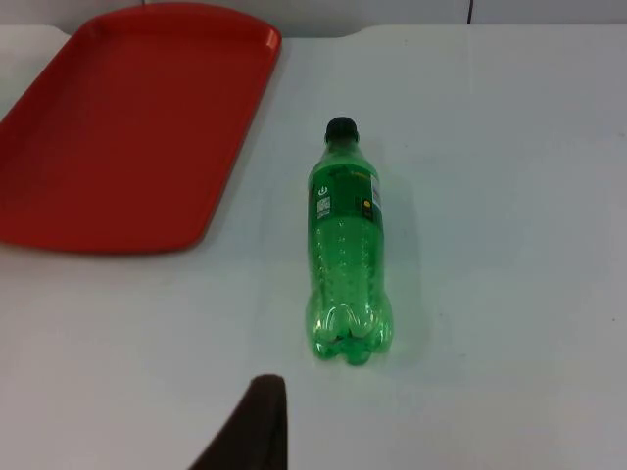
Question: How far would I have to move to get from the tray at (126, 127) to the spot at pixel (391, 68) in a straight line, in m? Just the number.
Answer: 0.295

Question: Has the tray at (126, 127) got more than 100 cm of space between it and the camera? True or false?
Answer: false

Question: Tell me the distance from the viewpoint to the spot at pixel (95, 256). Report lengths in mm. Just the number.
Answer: 520

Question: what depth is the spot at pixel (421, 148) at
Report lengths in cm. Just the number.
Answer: 58.2

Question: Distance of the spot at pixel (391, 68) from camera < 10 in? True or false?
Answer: false

